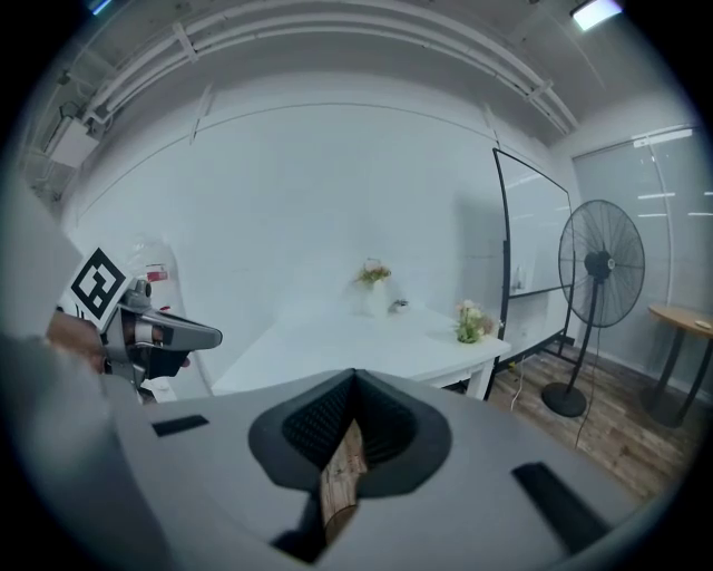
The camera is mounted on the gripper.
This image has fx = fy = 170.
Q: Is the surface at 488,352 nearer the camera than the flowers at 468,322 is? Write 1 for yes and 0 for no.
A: 1
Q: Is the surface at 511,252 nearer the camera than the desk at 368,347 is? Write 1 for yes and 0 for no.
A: 0
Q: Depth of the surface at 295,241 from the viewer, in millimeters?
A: Roughly 877 millimeters
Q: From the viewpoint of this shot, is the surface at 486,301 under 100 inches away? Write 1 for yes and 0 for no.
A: 1
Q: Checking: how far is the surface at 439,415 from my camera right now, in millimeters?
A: Roughly 52 millimeters
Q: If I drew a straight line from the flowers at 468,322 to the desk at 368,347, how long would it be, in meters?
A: Roughly 0.353 meters
